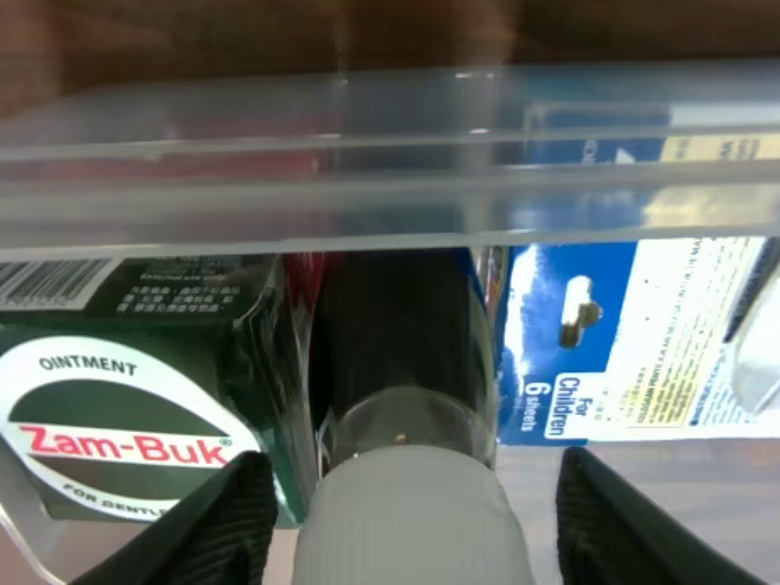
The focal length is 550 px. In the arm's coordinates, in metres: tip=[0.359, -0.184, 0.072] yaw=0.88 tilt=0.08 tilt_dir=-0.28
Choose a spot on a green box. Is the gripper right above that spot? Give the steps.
Green box: pixel (110, 420)
Where the gripper would land: (390, 260)
Gap right in the image ≈ -0.053 m
Gap up in the image ≈ 0.003 m
Image right, in the arm's axes = (cos(yaw), sin(yaw)) = (cos(0.88), sin(0.88)) = (0.637, 0.771)
Image up, in the arm's axes = (-sin(yaw), cos(yaw)) = (-0.771, 0.637)
Move = gap right * image right + gap up * image up = -0.053 * (0.637, 0.771) + 0.003 * (-0.771, 0.637) = (-0.036, -0.039) m
Target = tip + move = (0.359, -0.184) + (-0.036, -0.039) = (0.323, -0.223) m
Distance to move = sqrt((-0.036)^2 + (-0.039)^2) = 0.053 m
Lined up (within 0.02 m)? 0.053 >= 0.02, so no
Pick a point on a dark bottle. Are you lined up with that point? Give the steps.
Dark bottle: pixel (397, 358)
Where the gripper would land: (390, 260)
Gap right in the image ≈ 0.000 m
Gap up in the image ≈ 0.023 m, after correcting for the viewing angle (in raw pixels, the point is below the landing spot)
Image right, in the arm's axes = (cos(yaw), sin(yaw)) = (cos(0.88), sin(0.88)) = (0.637, 0.771)
Image up, in the arm's axes = (-sin(yaw), cos(yaw)) = (-0.771, 0.637)
Move = gap right * image right + gap up * image up = 0.000 * (0.637, 0.771) + 0.023 * (-0.771, 0.637) = (-0.018, 0.015) m
Target = tip + move = (0.359, -0.184) + (-0.018, 0.015) = (0.341, -0.169) m
Distance to move = sqrt((-0.018)^2 + 0.015^2) = 0.023 m
Lined up (within 0.02 m)? 0.023 >= 0.02, so no
